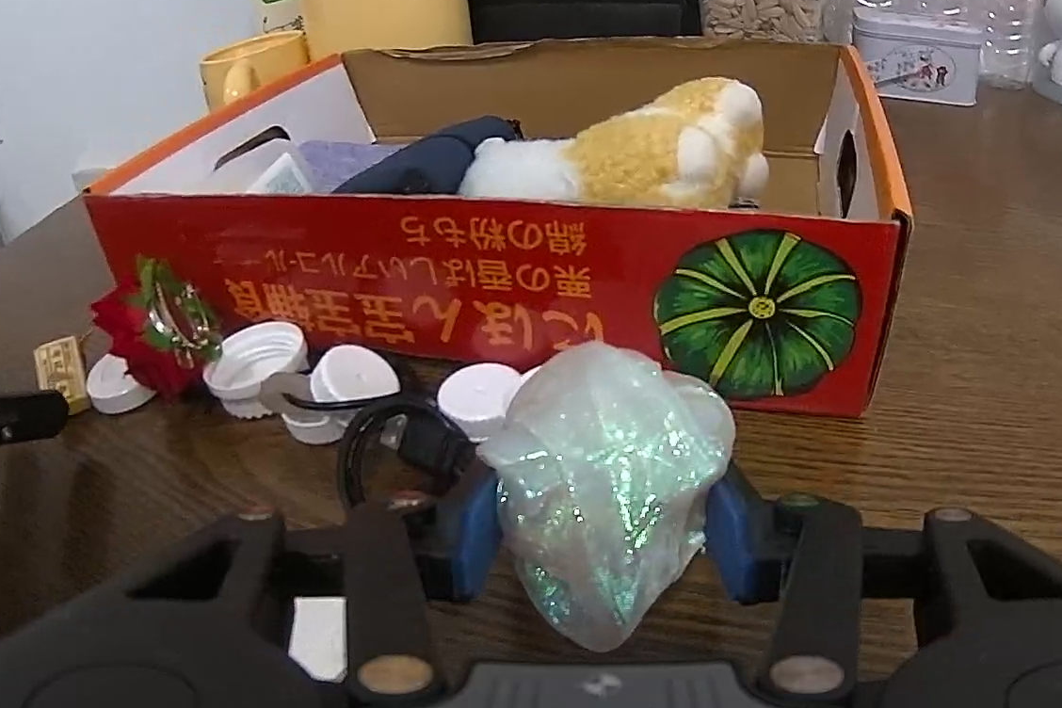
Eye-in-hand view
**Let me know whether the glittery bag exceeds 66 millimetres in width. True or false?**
False.

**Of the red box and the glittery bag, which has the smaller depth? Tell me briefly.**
The closer one is the glittery bag.

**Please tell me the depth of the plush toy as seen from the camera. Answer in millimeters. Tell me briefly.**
It's 236 millimetres away.

